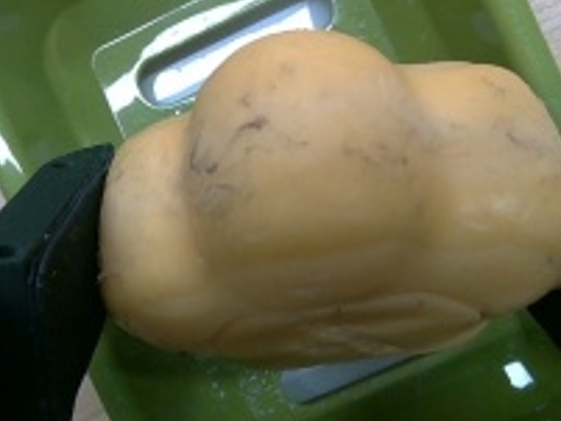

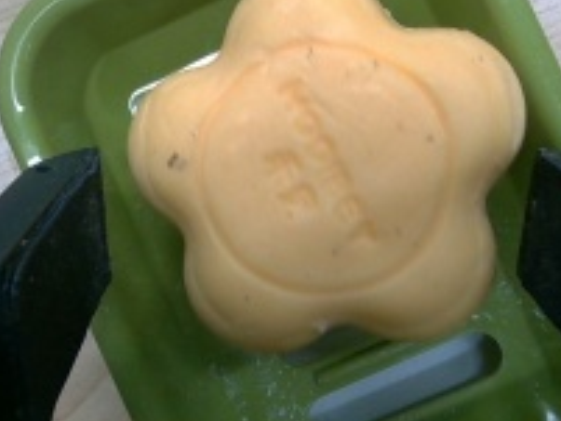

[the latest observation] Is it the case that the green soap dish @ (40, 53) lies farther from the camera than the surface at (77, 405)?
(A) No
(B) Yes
A

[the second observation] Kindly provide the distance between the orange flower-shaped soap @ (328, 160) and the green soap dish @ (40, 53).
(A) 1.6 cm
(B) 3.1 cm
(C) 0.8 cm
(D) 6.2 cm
D

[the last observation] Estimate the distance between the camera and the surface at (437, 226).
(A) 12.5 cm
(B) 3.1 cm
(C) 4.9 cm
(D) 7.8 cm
D

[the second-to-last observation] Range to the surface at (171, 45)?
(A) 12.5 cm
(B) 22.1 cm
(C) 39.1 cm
A

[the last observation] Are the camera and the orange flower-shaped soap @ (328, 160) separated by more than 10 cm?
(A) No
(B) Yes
A

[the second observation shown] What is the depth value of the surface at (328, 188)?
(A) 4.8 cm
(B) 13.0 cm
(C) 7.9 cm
C

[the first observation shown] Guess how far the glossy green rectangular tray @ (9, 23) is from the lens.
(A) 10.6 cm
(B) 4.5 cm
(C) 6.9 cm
A

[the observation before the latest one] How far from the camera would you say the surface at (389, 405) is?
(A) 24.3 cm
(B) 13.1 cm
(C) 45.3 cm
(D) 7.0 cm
B

